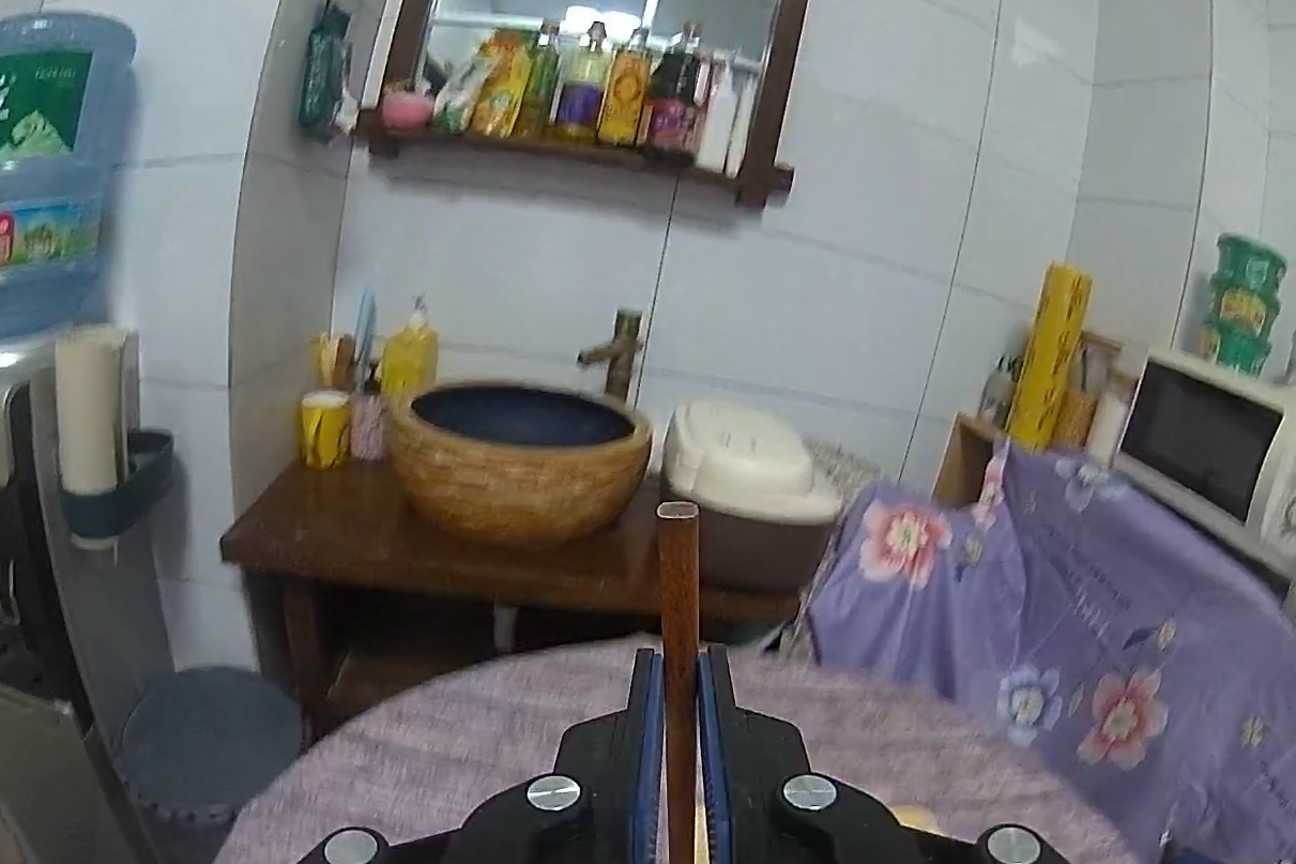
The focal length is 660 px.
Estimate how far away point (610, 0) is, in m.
0.92
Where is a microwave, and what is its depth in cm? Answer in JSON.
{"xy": [1226, 445], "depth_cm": 75.1}
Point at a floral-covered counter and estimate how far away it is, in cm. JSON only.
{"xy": [1140, 637], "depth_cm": 77.4}
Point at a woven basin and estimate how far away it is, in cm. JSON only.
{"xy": [520, 466], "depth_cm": 77.3}
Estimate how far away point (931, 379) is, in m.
1.30
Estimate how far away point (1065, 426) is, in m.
1.12
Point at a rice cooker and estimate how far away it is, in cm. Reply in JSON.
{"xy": [748, 466], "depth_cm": 77.4}
